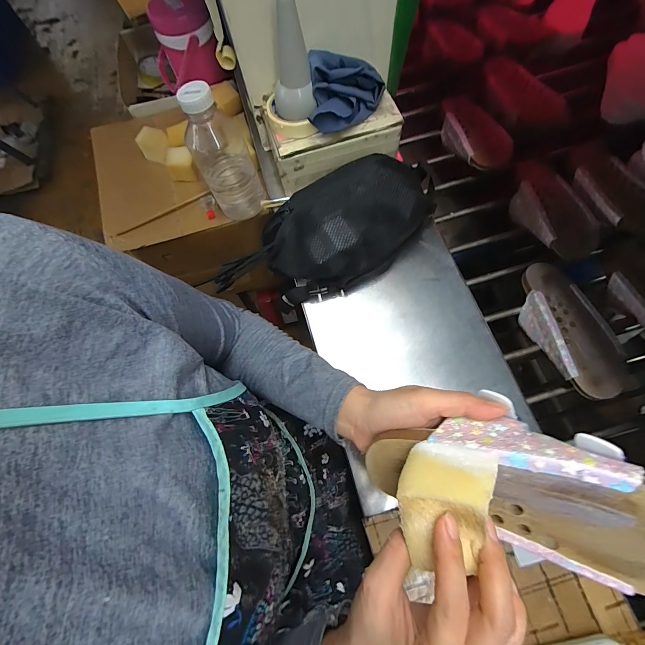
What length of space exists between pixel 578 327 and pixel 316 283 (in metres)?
0.369

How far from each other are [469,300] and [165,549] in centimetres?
44.4

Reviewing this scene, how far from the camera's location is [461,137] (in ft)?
1.937

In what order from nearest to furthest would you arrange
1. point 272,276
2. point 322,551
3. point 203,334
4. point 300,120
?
point 203,334, point 322,551, point 300,120, point 272,276

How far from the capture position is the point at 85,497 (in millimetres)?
149

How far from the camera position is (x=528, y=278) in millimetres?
492

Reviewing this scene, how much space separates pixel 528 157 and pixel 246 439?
67.2 cm

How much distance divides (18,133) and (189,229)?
211.3cm

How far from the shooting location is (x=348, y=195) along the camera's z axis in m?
0.452

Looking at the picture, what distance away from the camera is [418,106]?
0.700 metres

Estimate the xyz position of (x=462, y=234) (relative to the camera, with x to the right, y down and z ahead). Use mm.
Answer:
(297, -187, 702)

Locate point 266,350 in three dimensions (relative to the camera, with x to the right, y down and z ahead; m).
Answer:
(-0.059, 0.029, 0.347)

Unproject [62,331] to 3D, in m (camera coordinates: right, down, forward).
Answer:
(-0.130, 0.004, 0.165)

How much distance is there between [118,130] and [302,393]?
2.483ft

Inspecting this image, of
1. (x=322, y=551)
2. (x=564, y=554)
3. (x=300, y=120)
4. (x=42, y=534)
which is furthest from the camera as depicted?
(x=300, y=120)

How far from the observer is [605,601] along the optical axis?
0.337 meters

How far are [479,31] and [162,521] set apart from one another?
1055 millimetres

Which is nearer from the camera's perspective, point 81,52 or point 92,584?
point 92,584

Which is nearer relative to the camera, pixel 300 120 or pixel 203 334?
pixel 203 334

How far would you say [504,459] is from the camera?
21.1cm

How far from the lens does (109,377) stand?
0.603 feet

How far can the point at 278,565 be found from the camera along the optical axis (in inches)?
8.96

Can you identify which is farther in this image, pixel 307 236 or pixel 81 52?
pixel 81 52
